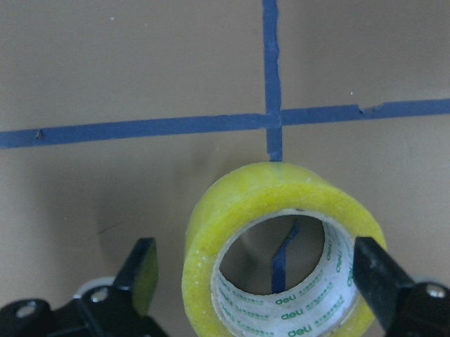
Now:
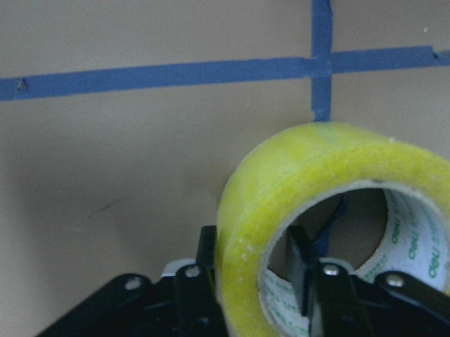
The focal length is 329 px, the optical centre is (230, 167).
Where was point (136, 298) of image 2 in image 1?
on the gripper
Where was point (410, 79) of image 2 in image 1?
[343, 129]
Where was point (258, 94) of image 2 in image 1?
[225, 141]
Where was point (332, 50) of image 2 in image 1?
[282, 108]
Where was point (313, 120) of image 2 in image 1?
[269, 160]
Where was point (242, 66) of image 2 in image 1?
[213, 120]
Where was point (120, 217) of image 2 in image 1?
[114, 239]
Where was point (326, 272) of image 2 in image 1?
on the gripper
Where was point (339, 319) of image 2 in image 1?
on the gripper
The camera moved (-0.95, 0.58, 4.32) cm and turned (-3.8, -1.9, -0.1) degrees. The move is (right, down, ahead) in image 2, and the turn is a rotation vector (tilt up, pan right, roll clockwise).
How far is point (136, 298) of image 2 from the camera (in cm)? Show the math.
Same point in image 1: it moves with the camera, so can't triangulate
Depth by eye: about 10.2 cm
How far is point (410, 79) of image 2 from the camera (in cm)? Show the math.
Same point in image 1: (343, 129)
Lens distortion: small
With the camera's turn undone = (343, 129) rotated by (3.8, 1.9, 0.1) degrees = (357, 106)
Parallax in x = 357 - 410 = -53 px
Pixels from centre = 357 - 230 = 127 px
Depth = (focal length * move right - pixels from centre * move ahead) / parallax = (329 * (-0.95) - 127 * 4.32) / (-53) = (-312.55 - 548.64) / (-53) = -861.19 / (-53) = 16.2 cm
